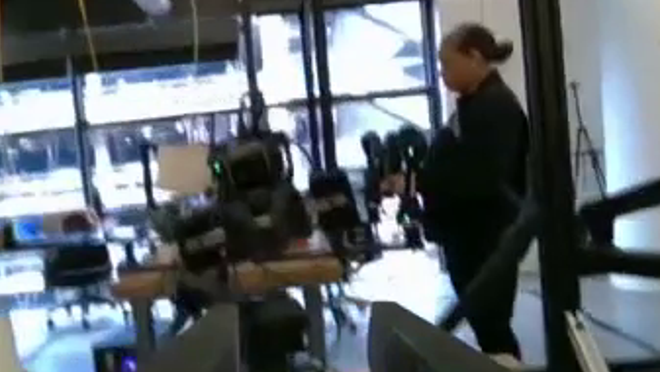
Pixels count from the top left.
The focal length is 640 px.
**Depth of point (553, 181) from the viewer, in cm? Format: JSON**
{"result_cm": 79.2}

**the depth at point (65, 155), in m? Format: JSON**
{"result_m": 4.526}

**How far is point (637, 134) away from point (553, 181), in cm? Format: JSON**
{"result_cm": 401.3}

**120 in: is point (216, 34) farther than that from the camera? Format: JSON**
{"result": true}

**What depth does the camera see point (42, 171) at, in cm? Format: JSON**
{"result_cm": 448.4}

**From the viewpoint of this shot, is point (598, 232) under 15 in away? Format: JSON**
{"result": false}

